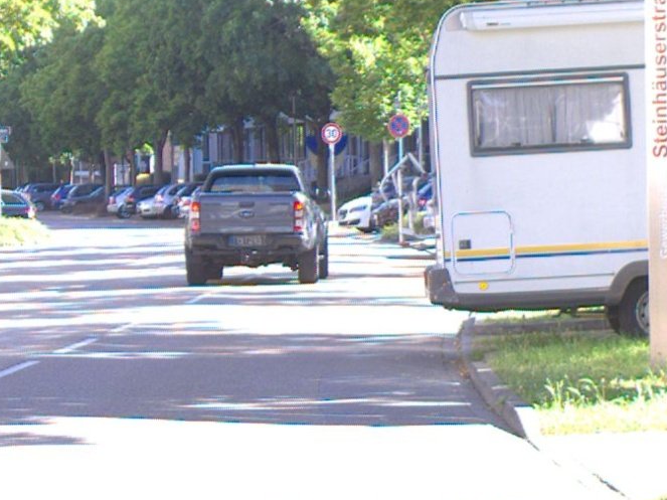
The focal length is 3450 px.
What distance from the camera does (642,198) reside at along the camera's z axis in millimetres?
28759

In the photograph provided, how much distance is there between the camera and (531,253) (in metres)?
28.8

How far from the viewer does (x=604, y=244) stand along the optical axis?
1132 inches

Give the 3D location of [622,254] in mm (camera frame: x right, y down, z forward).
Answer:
(2395, 36, 28752)

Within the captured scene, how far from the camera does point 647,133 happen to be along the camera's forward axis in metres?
28.8

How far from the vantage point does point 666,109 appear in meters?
28.7

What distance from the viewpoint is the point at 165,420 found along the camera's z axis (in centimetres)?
2239

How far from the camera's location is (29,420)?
22.3 meters

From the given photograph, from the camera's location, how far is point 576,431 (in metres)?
21.0

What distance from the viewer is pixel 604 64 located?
2871 centimetres
